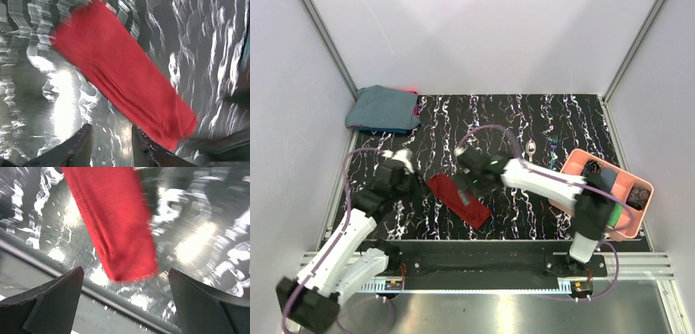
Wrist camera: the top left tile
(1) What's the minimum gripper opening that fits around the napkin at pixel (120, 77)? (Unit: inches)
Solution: Around 3.4 in, I'd say.
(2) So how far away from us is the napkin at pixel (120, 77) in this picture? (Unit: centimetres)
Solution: Approximately 27.4 cm.
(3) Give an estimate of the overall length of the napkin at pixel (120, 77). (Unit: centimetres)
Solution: 25.9 cm end to end.
